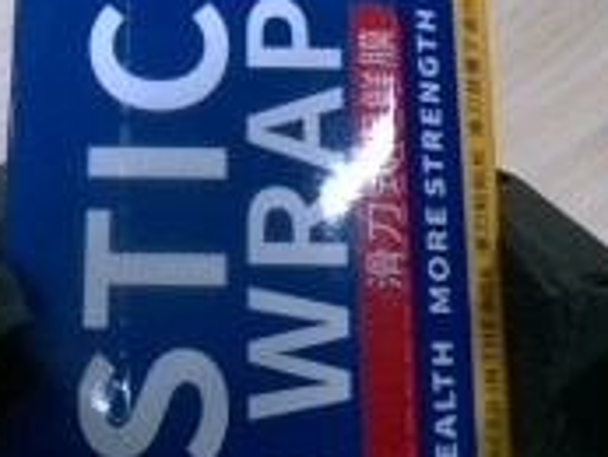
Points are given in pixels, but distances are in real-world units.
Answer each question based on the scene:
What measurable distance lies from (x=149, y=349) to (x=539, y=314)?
0.130ft

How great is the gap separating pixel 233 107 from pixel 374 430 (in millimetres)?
37

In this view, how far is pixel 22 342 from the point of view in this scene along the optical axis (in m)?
0.078

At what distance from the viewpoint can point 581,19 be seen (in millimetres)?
339

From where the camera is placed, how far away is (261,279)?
8.2 centimetres

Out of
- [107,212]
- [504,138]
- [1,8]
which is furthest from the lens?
[504,138]

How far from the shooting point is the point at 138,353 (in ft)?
0.261

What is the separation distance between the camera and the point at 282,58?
8.6 cm

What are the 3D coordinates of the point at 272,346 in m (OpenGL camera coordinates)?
(-0.004, -0.012, -0.082)

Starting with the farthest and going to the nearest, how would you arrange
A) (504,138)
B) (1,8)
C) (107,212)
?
(504,138)
(1,8)
(107,212)

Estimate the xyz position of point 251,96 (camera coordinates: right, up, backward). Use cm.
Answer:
(-0.6, 1.5, -8.5)

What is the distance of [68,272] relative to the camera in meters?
0.080

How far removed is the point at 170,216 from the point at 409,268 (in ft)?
0.086

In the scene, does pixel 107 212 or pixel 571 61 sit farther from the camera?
pixel 571 61

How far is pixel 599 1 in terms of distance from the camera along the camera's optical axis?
0.341m

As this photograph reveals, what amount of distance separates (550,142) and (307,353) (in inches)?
10.98

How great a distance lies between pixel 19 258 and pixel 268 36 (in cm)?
3.7

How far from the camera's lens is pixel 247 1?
0.086 meters

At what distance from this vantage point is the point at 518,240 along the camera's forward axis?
89 mm

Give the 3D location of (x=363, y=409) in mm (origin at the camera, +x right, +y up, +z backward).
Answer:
(6, -19, -83)

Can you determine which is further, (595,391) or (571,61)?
(571,61)

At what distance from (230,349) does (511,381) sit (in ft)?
0.100

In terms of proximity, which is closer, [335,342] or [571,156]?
[335,342]
